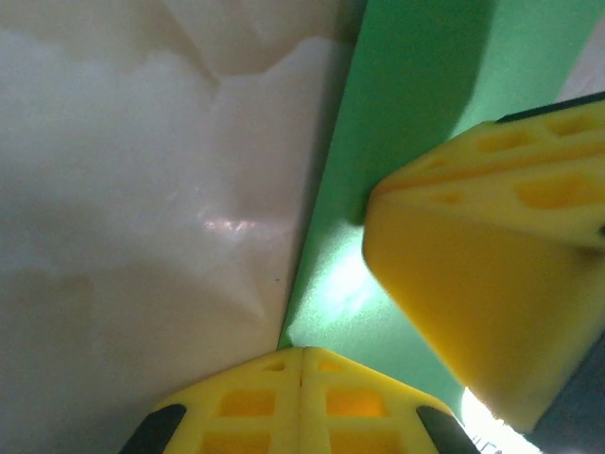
**Question:** Is the gripper's aim off the green sheet at pixel (440, 66) by no more than 0.04 metres?
**Answer:** No

